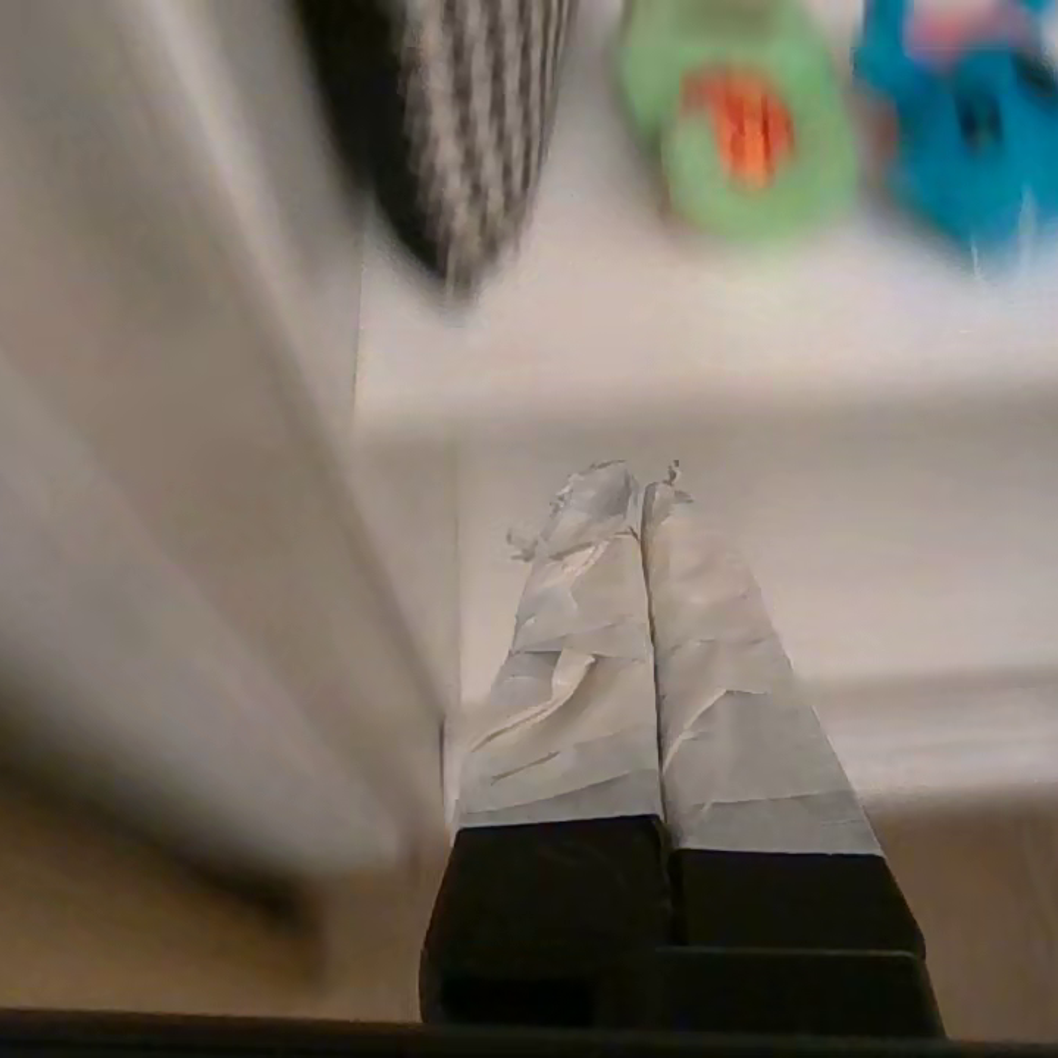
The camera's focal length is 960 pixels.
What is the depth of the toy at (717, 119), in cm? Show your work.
Actual size ≈ 11.3 cm
Edge pixels: (631, 119), (847, 119)
Apparent size = 847 - 631 = 216 px
Distance = focal length · actual size / apparent size = 960 · 11.3 / 216 = 50.2 cm
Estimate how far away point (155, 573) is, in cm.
38.9
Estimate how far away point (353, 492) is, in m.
0.523
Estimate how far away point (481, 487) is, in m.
0.978
